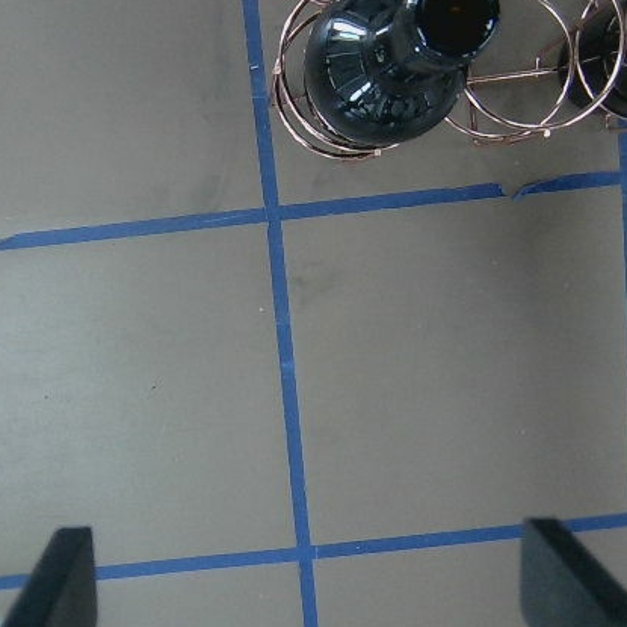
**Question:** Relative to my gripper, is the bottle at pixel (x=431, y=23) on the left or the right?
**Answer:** Right

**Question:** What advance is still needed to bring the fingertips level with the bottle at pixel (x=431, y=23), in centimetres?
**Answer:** 6.5 centimetres

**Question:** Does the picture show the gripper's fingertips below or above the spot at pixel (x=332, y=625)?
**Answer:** Above

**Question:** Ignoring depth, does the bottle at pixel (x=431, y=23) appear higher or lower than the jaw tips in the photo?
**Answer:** Higher

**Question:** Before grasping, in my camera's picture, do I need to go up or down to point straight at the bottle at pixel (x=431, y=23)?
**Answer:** Up

